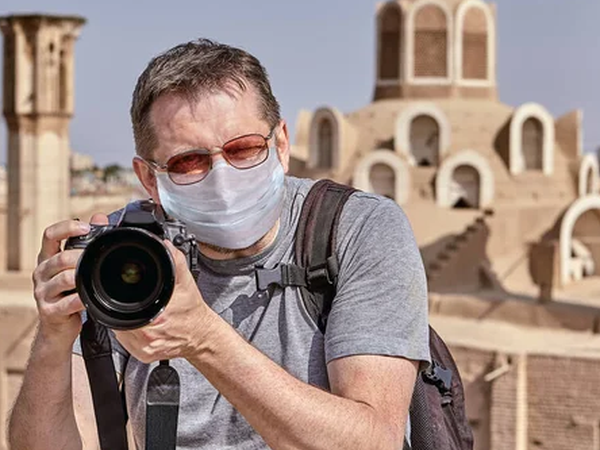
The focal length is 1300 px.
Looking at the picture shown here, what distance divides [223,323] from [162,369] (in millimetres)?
201

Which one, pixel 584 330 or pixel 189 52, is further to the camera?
pixel 584 330

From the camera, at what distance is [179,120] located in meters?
2.47

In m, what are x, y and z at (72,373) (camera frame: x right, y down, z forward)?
(-0.45, 0.29, 2.57)

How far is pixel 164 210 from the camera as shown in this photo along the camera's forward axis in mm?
2617

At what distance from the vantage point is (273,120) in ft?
8.43

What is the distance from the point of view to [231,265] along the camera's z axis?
8.32 ft

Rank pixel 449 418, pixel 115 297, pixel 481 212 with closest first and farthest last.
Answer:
pixel 115 297
pixel 449 418
pixel 481 212

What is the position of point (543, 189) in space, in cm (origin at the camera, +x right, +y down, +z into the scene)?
(467, -67, 2510)

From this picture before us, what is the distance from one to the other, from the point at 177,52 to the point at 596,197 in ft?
66.6

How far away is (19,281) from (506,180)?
9.77 m

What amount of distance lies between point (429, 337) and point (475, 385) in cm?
1271

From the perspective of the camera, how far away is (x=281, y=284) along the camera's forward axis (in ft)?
8.07

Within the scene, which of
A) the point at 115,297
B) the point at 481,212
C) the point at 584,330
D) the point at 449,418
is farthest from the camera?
the point at 481,212

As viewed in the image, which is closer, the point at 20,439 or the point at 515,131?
the point at 20,439

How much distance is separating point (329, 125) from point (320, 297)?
939 inches

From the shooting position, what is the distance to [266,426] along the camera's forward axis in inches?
88.6

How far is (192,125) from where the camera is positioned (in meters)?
2.47

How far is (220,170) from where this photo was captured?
8.30ft

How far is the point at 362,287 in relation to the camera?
2407mm

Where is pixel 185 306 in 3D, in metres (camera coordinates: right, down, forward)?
(-0.19, 0.14, 2.17)

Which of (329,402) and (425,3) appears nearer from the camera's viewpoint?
(329,402)

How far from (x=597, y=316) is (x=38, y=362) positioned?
48.8 feet
